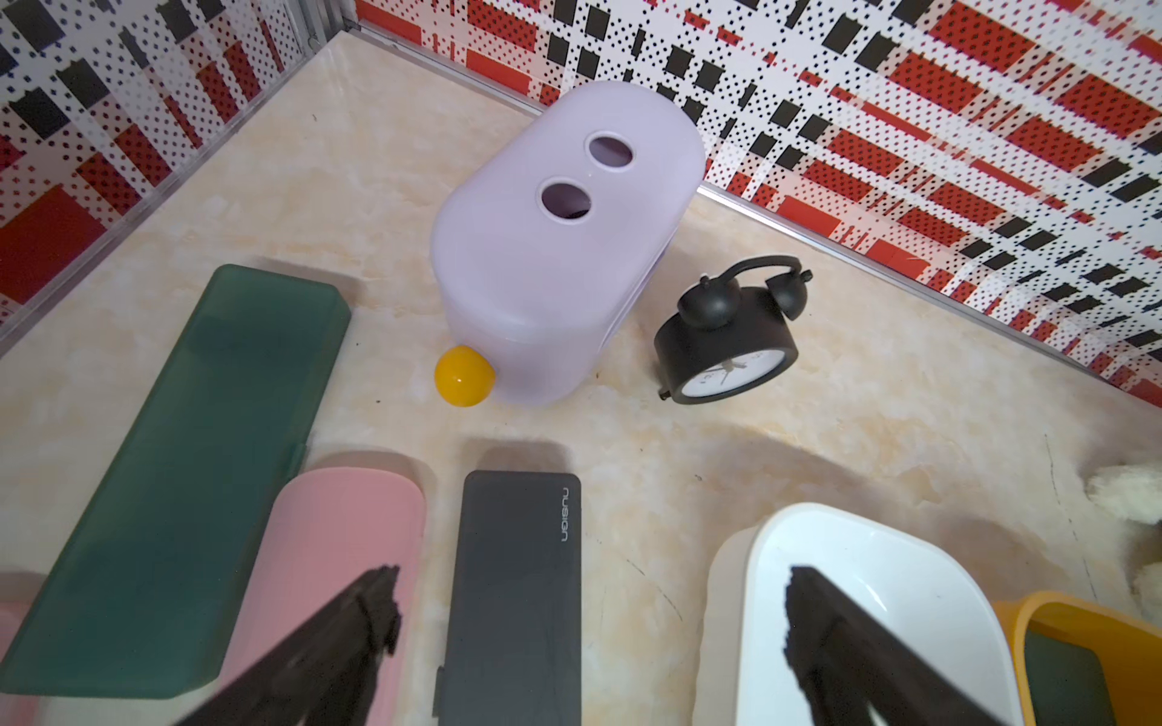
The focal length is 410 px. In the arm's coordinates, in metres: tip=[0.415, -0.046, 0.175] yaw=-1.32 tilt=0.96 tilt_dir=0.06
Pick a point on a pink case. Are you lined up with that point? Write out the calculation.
Pink case: pixel (345, 525)
Spot straight below the gripper: (519, 582)
Gap right in the image ≈ -0.095 m
Gap up in the image ≈ 0.027 m
Image right, in the arm's axes = (cos(yaw), sin(yaw)) = (cos(-1.32), sin(-1.32)) = (0.248, -0.969)
Image up, in the arm's axes = (-sin(yaw), cos(yaw)) = (0.969, 0.248)
Move = gap right · image right + gap up · image up = -0.095 · (0.248, -0.969) + 0.027 · (0.969, 0.248) = (0.003, 0.099) m
New position = tip + move = (0.415, -0.046) + (0.003, 0.099) = (0.418, 0.053) m
Length of the move = √(0.003² + 0.099²) = 0.099 m
Lined up (within 0.02 m)? 0.099 ≥ 0.02, so no
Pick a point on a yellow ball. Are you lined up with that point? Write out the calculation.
Yellow ball: pixel (466, 376)
Spot straight below the gripper: (519, 582)
Gap right in the image ≈ -0.039 m
Gap up in the image ≈ 0.089 m
Image right, in the arm's axes = (cos(yaw), sin(yaw)) = (cos(-1.32), sin(-1.32)) = (0.248, -0.969)
Image up, in the arm's axes = (-sin(yaw), cos(yaw)) = (0.969, 0.248)
Move = gap right · image right + gap up · image up = -0.039 · (0.248, -0.969) + 0.089 · (0.969, 0.248) = (0.077, 0.060) m
New position = tip + move = (0.415, -0.046) + (0.077, 0.060) = (0.492, 0.014) m
Length of the move = √(0.077² + 0.060²) = 0.098 m
Lined up (within 0.02 m)? 0.098 ≥ 0.02, so no
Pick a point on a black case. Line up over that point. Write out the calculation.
Black case: pixel (510, 674)
Spot straight below the gripper: (519, 582)
Gap right in the image ≈ -0.001 m
Gap up in the image ≈ -0.038 m
Image right, in the arm's axes = (cos(yaw), sin(yaw)) = (cos(-1.32), sin(-1.32)) = (0.248, -0.969)
Image up, in the arm's axes = (-sin(yaw), cos(yaw)) = (0.969, 0.248)
Move = gap right · image right + gap up · image up = -0.001 · (0.248, -0.969) + (-0.038) · (0.969, 0.248) = (-0.037, -0.008) m
New position = tip + move = (0.415, -0.046) + (-0.037, -0.008) = (0.378, -0.054) m
Length of the move = √((-0.037)² + (-0.008)²) = 0.038 m
Already lined up (within 0.02 m)? 0.038 ≥ 0.02, so no
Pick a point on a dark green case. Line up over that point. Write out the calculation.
Dark green case: pixel (127, 628)
Spot straight below the gripper: (519, 582)
Gap right in the image ≈ -0.168 m
Gap up in the image ≈ -0.017 m
Image right, in the arm's axes = (cos(yaw), sin(yaw)) = (cos(-1.32), sin(-1.32)) = (0.248, -0.969)
Image up, in the arm's axes = (-sin(yaw), cos(yaw)) = (0.969, 0.248)
Move = gap right · image right + gap up · image up = -0.168 · (0.248, -0.969) + (-0.017) · (0.969, 0.248) = (-0.058, 0.159) m
New position = tip + move = (0.415, -0.046) + (-0.058, 0.159) = (0.357, 0.113) m
Length of the move = √((-0.058)² + 0.159²) = 0.169 m
Already lined up (within 0.02 m)? 0.169 ≥ 0.02, so no
